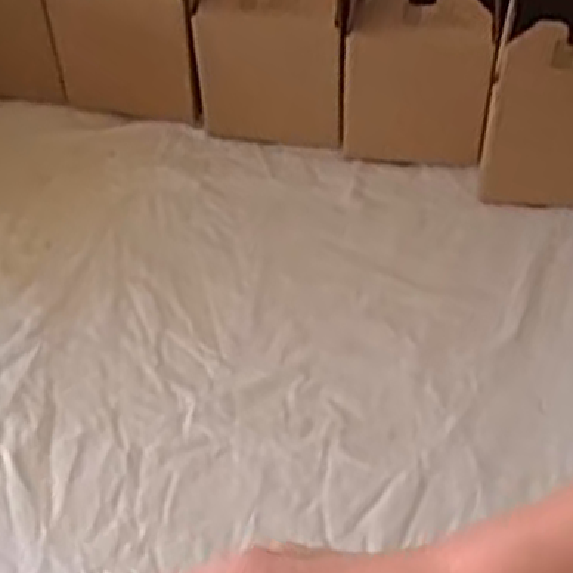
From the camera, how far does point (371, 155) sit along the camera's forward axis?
2.807 feet

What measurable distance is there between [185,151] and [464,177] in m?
0.223

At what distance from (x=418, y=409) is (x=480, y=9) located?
287mm

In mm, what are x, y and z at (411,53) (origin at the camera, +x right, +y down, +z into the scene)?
(88, -164, 764)

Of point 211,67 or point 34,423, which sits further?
point 211,67

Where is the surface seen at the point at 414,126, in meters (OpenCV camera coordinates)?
(0.097, -0.122, 0.824)

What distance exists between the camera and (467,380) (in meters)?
0.745

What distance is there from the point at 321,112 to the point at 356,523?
315 mm

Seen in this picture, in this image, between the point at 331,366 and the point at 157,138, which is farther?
the point at 157,138

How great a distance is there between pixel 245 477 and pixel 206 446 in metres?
0.036

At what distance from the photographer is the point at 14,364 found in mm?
763

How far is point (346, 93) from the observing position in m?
0.804

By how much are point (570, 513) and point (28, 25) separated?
24.52 inches

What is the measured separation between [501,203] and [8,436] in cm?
40.1

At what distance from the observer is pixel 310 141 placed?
0.859 metres

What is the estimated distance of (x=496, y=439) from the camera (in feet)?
2.356

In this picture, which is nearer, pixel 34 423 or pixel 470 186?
pixel 34 423

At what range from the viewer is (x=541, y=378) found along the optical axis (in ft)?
2.438

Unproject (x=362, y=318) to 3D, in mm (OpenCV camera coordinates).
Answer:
(55, 23, 776)

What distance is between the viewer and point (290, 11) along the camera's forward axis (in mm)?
767

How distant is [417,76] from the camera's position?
0.782 meters
